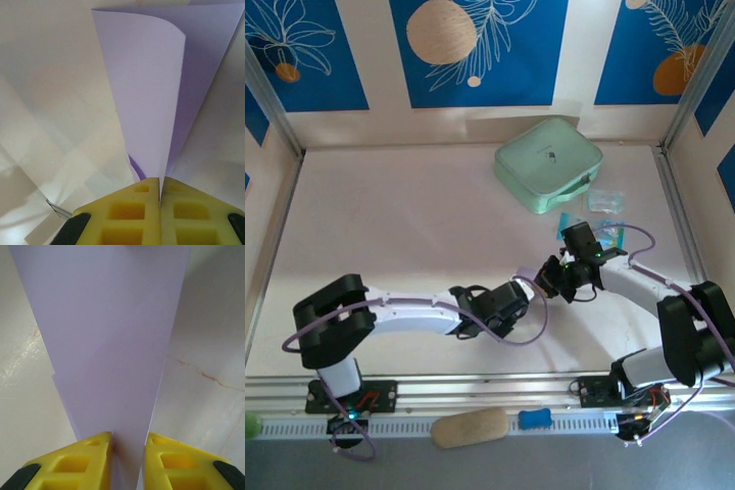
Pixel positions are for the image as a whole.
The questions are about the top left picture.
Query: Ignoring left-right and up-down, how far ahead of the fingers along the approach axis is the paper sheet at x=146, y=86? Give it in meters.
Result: approximately 0.045 meters
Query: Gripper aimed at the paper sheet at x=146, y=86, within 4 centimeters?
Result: yep
